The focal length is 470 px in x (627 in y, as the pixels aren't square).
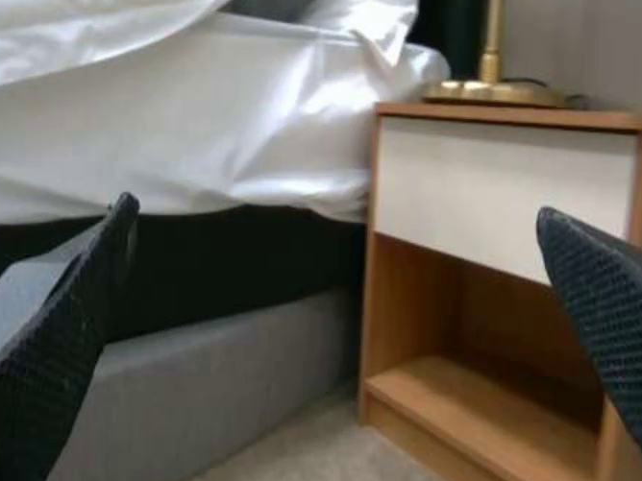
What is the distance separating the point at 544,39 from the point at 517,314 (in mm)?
377

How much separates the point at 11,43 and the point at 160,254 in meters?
0.253

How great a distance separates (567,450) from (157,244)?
60.7 centimetres

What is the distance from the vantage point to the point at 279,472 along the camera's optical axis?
2.332ft

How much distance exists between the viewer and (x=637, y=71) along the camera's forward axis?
0.730 metres

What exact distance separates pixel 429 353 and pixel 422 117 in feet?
1.285

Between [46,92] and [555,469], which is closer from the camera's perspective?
[46,92]

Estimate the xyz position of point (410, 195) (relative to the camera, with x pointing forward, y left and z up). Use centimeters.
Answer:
(70.6, -13.3, 5.1)

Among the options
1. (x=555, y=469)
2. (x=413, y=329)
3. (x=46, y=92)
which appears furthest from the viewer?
(x=413, y=329)

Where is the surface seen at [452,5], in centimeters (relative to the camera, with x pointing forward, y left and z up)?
(91.7, -25.4, 34.5)

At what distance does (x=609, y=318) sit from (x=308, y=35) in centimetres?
65.6

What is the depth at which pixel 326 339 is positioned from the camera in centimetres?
85.9

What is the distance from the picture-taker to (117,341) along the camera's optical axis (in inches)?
23.24

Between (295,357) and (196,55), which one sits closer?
(196,55)

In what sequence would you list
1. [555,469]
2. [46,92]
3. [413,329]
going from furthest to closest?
[413,329] > [555,469] > [46,92]

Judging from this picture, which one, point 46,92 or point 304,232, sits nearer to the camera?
point 46,92

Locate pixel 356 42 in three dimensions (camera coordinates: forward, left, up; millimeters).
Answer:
(757, -55, 240)

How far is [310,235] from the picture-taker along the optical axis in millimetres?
763

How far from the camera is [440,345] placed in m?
0.955

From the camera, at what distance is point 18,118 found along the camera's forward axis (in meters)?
0.452

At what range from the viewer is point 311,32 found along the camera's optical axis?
707mm

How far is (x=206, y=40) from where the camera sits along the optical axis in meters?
0.588

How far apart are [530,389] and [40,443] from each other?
85.5 cm
